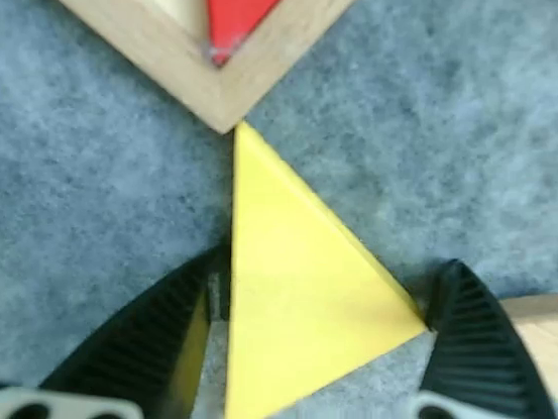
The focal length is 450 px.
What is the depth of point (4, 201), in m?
0.11
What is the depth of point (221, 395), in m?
0.14
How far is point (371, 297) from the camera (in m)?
0.10
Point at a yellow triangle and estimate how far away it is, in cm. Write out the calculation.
Location: (318, 308)
Endpoints: (233, 270), (391, 276)
Size in pixels = √((391 − 233)² + (276 − 270)²) = 158 px
Real size ≈ 3.7 cm
Distance = focal length × real size ÷ size in pixels = 450 × 3.7 ÷ 158 = 10.5 cm
